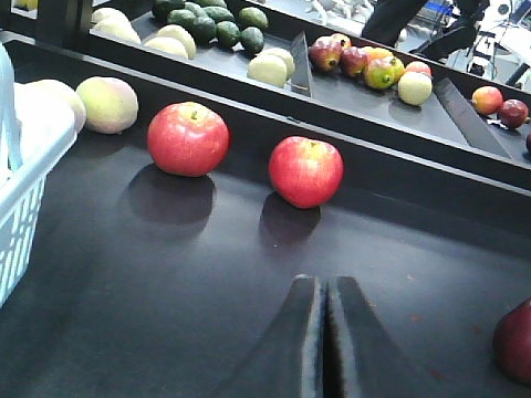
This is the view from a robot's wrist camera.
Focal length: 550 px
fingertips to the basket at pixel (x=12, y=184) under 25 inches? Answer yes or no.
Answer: Yes
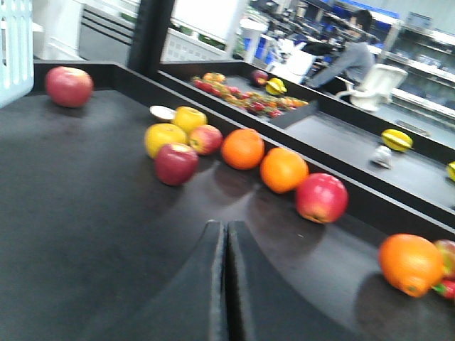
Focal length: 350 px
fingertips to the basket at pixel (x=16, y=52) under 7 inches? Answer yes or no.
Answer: No
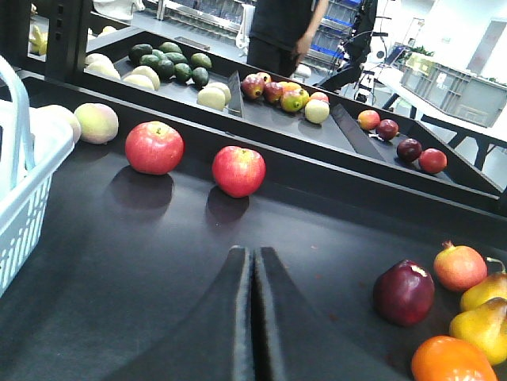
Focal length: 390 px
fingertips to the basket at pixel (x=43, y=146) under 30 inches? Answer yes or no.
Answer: Yes
